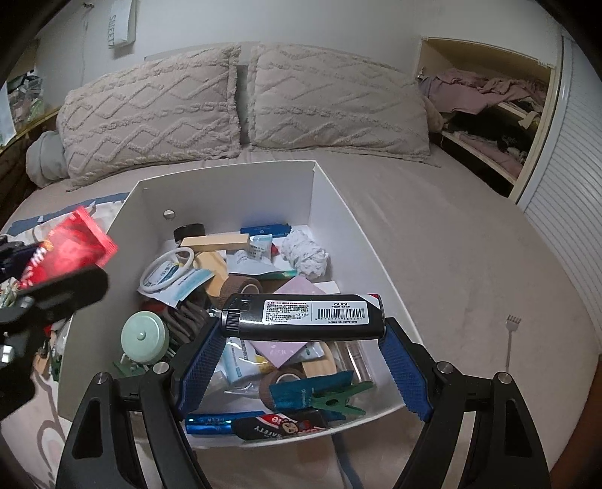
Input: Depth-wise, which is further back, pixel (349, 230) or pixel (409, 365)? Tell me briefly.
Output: Farther: pixel (349, 230)
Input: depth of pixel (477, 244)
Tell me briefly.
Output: Looks like 16.4 inches.
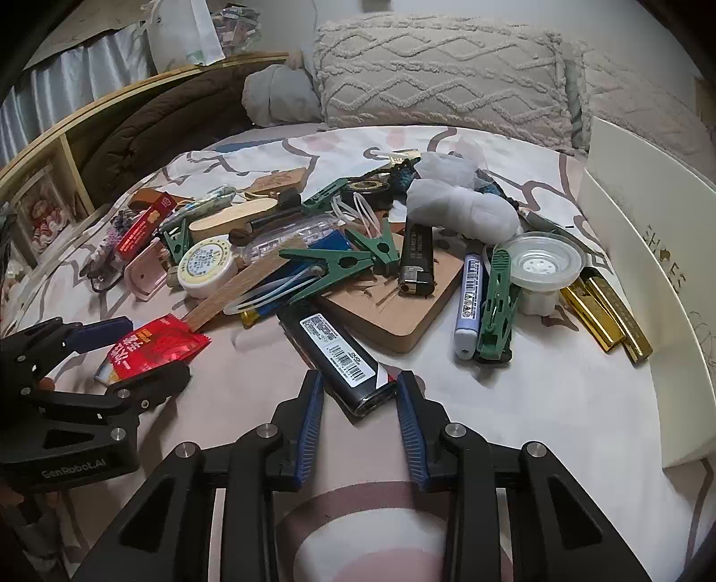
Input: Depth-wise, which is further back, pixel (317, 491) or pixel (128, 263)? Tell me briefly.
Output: Farther: pixel (128, 263)
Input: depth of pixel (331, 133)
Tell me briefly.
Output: Looks like 14.8 inches.
